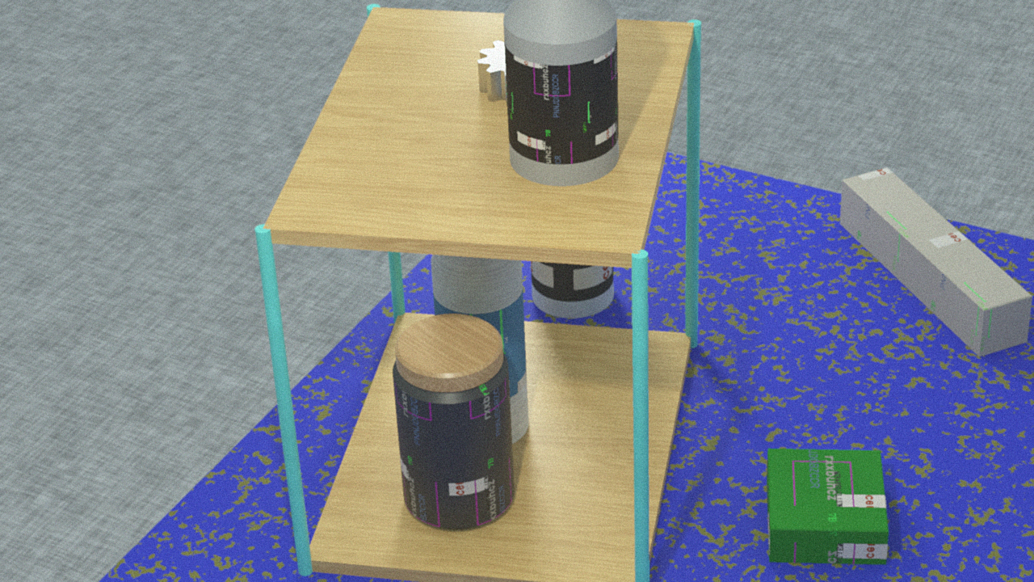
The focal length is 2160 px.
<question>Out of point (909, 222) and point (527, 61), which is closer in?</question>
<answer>point (527, 61)</answer>
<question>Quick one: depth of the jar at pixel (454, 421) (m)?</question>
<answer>1.36 m</answer>
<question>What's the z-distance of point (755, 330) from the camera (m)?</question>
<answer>1.60 m</answer>
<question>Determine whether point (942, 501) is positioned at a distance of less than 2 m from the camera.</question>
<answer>yes</answer>
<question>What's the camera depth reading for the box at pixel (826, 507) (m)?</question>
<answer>1.39 m</answer>
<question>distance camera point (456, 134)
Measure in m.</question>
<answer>1.33 m</answer>
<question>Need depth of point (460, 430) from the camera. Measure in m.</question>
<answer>1.36 m</answer>
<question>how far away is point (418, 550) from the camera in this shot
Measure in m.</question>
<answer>1.40 m</answer>
